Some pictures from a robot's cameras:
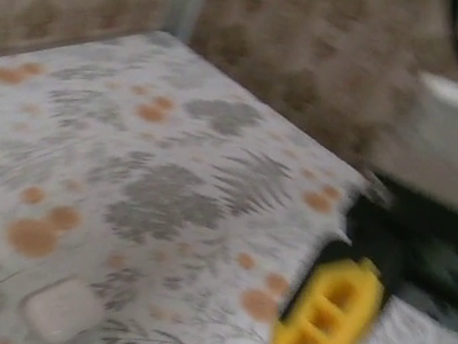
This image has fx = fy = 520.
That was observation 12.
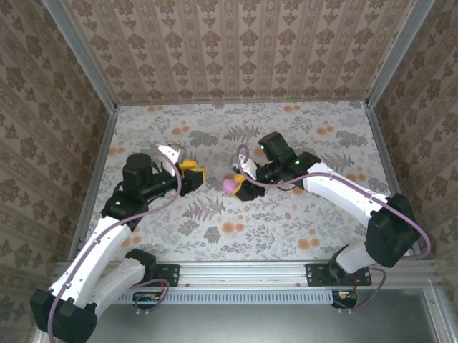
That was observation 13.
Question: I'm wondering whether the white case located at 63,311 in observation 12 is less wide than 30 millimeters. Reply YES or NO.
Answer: NO

